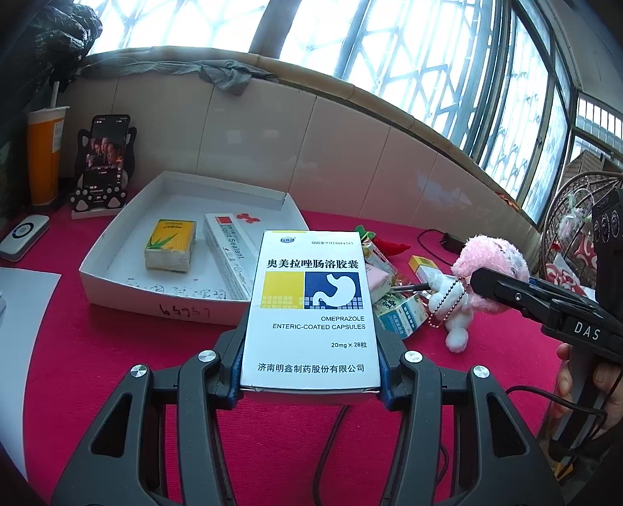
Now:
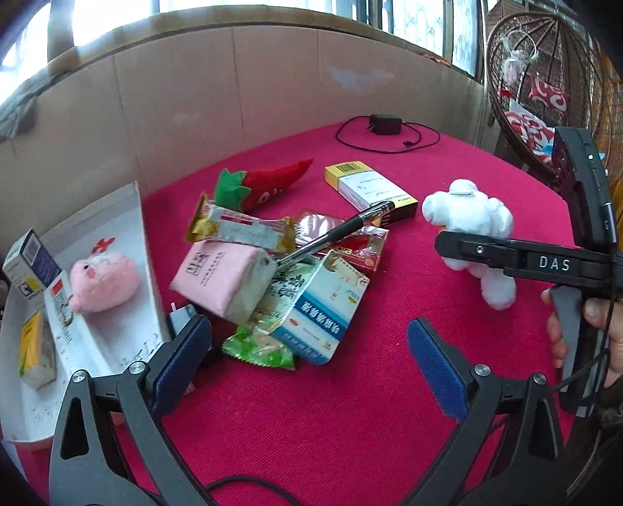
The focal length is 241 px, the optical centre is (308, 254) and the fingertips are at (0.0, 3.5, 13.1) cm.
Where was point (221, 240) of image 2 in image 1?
[368, 262]
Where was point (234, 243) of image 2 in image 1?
[374, 266]
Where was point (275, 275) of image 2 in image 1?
[385, 294]
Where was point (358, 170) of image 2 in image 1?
[431, 265]
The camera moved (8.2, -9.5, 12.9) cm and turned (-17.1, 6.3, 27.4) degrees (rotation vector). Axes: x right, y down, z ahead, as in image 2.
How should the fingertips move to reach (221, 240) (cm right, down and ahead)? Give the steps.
Same point in image 1: (368, 262)
Lens distortion: small
Without the rotation = (368, 262) rotated by (17.1, -6.3, -27.4) degrees = (323, 168)
Shift in x = 323 - 221 = 102 px
Pixels from centre = 323 - 308 = 15 px
Depth = (focal length × move right - pixels from centre × move ahead) / shift = (241 × 8.2 - 15 × 12.9) / 102 = (1976.2 - 193.5) / 102 = 1782.7 / 102 = 17.5 cm
Right of the camera ≈ -6.6 cm
Down from the camera ≈ -1.1 cm
Offset = (right, down, depth) - fingertips = (-6.6, -1.1, 17.5) - (0.0, 3.5, 13.1) = (-6.6, -4.6, 4.4) cm
If I closed now, would that point be between the fingertips? no
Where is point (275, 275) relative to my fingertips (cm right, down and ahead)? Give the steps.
Same point in image 1: (385, 294)
Lens distortion: small
Without the rotation = (385, 294) rotated by (17.1, -6.3, -27.4) degrees = (351, 191)
Shift in y = 191 - 275 = -84 px
Pixels from centre = 191 - 254 = -63 px
Depth = (focal length × move down - pixels from centre × move ahead) / shift = (241 × (-9.5) - (-63) × 12.9) / (-84) = (-2289.5 - (-812.7)) / (-84) = -1476.8 / (-84) = 17.6 cm
Right of the camera = (x - centre x) × depth / focal length = (275 - 308) × 17.6 / 241 = -2.4 cm
Down from the camera = (y - centre y) × depth / focal length = (275 - 254) × 17.6 / 241 = 1.5 cm
Offset = (right, down, depth) - fingertips = (-2.4, 1.5, 17.6) - (0.0, 3.5, 13.1) = (-2.4, -2.0, 4.5) cm
If I closed now, would that point be between the fingertips? no
